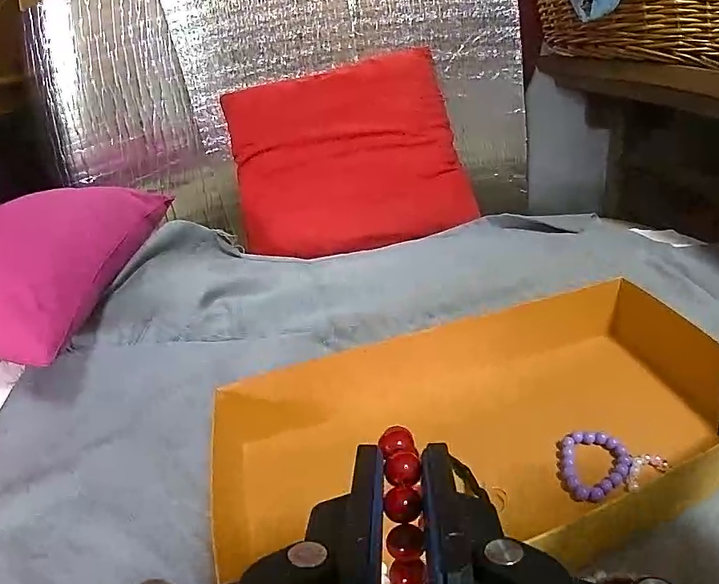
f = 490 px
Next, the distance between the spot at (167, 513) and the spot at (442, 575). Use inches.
13 in
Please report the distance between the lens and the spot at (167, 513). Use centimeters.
33 cm
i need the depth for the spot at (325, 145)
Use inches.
33 in
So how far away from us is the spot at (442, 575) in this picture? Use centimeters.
7 cm
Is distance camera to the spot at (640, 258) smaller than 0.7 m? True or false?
True
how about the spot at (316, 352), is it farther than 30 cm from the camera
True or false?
True
